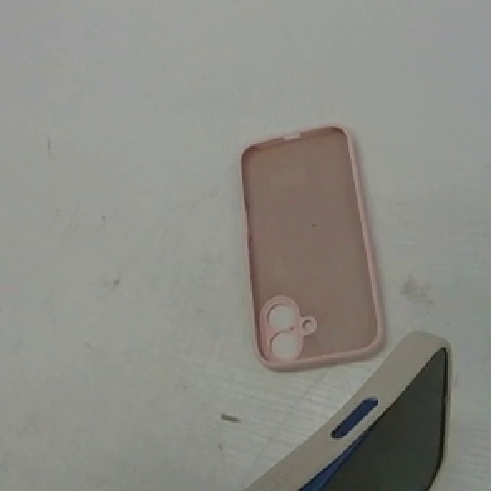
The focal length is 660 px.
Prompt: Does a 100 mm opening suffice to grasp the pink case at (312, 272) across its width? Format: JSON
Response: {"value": true}

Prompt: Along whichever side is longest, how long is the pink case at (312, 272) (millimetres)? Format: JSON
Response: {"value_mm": 129}

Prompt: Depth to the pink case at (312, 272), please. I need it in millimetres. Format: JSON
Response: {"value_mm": 357}

